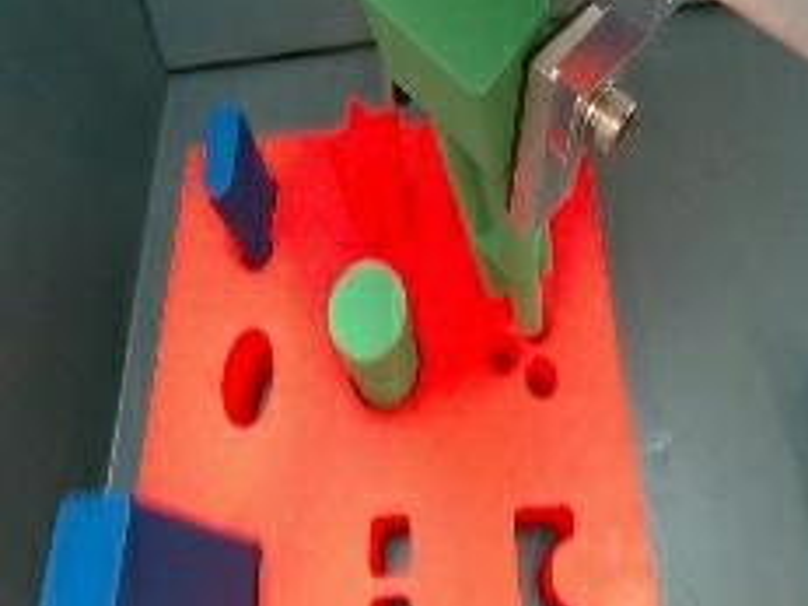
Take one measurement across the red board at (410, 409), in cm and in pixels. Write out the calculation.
Real span ≈ 22.9 cm
Edges: (152, 409), (627, 409)
Span in pixels = 627 − 152 = 475 px
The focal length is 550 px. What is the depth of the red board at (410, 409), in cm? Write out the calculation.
Depth = focal length × real span ÷ span in pixels = 550 × 22.9 ÷ 475 = 26.5 cm
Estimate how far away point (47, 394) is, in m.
0.283
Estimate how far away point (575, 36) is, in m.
0.107
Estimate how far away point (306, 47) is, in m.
0.405
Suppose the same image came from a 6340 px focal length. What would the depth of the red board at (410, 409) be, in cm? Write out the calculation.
Depth = focal length × real span ÷ span in pixels = 6340 × 22.9 ÷ 475 = 305.7 cm
